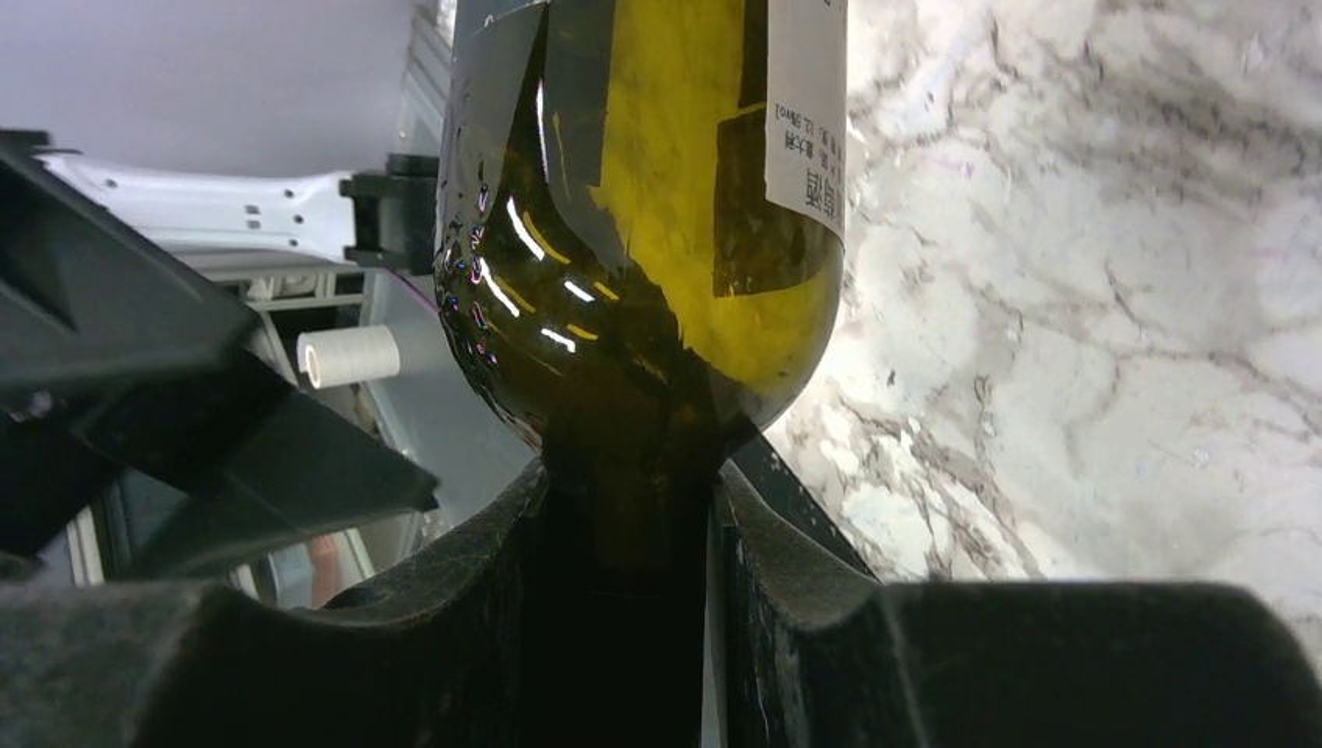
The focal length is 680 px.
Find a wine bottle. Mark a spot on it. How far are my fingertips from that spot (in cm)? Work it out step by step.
Where the fingertips would meet: pixel (640, 464), depth ~ 14.9 cm
Wine bottle: pixel (639, 201), depth ~ 9.8 cm
Forward = object depth - fingertip depth = 9.8 - 14.9 = -5.1 cm
Right of the fingertips ~ 0.2 cm
Down from the fingertips ~ -4.5 cm
Straight-line distance = sqrt(forward**2 + right**2 + down**2) = sqrt((-5.1)**2 + 0.2**2 + (-4.5)**2) = 6.8 cm
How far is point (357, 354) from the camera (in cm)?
88.7
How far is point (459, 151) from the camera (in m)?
0.110
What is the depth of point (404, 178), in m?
0.478
